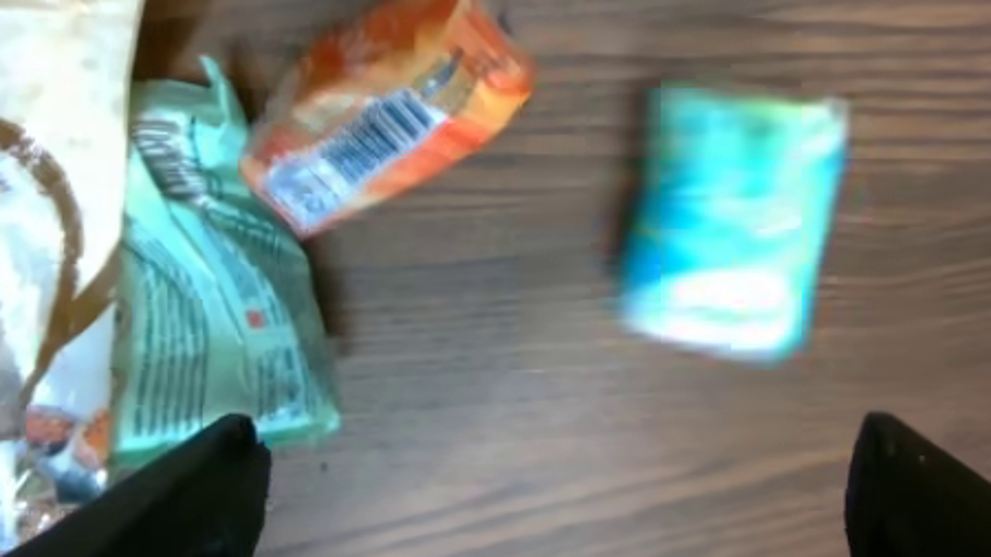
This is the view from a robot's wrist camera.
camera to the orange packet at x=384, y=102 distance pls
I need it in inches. 6.5 in
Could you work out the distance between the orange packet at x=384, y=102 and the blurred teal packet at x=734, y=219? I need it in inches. 4.3 in
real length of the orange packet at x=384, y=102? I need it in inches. 2.8 in
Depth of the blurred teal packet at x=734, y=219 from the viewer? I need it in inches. 8.3 in
